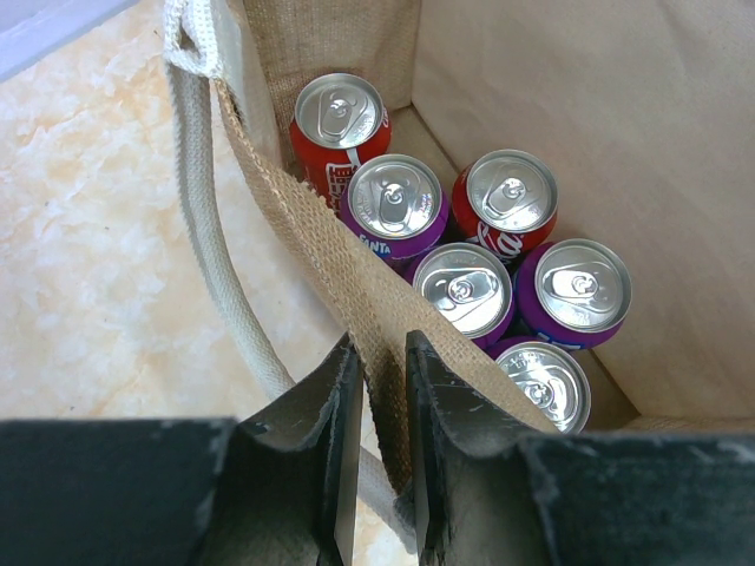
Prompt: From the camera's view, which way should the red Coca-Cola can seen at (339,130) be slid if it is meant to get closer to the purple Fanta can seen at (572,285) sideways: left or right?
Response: Right

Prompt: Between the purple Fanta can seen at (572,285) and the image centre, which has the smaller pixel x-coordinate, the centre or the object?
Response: The centre

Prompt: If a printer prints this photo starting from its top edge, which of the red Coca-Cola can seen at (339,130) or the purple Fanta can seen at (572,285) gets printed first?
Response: The red Coca-Cola can

